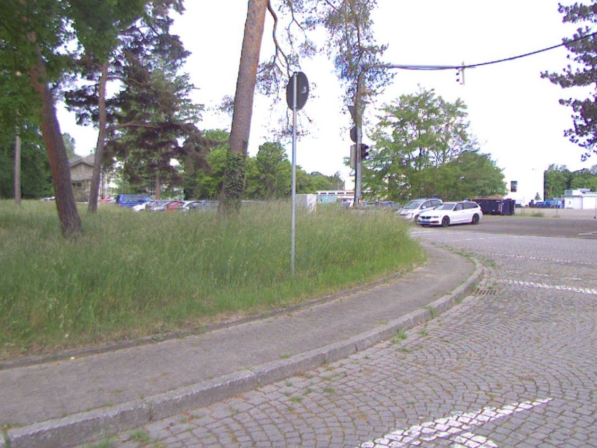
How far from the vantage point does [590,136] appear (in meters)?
29.1

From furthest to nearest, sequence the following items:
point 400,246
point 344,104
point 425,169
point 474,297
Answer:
point 425,169 → point 344,104 → point 400,246 → point 474,297

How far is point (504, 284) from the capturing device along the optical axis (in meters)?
9.75

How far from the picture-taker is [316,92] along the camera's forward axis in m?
16.6

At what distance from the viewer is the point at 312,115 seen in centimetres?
1632

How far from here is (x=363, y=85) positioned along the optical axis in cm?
1432

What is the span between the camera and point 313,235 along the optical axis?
393 inches

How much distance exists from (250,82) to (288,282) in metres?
8.19

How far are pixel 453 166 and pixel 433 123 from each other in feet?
11.7

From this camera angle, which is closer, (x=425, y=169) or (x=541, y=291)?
(x=541, y=291)

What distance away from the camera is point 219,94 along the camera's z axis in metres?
15.8

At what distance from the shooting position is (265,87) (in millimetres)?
16396

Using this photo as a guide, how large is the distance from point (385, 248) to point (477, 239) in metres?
9.82

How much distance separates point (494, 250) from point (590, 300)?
7904mm

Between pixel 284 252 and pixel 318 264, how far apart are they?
24.6 inches

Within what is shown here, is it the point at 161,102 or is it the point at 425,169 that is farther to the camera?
the point at 425,169

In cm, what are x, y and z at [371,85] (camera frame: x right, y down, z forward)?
(228, -421, 1637)

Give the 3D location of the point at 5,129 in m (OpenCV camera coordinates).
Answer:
(-8.69, -2.68, 15.08)

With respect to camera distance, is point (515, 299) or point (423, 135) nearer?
point (515, 299)

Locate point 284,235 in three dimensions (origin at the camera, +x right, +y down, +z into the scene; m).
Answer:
(-0.23, 0.17, 8.35)

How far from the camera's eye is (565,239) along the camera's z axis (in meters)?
19.4

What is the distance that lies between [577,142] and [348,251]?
25.3m

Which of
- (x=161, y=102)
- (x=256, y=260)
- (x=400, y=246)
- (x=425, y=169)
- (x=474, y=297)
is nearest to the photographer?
(x=256, y=260)
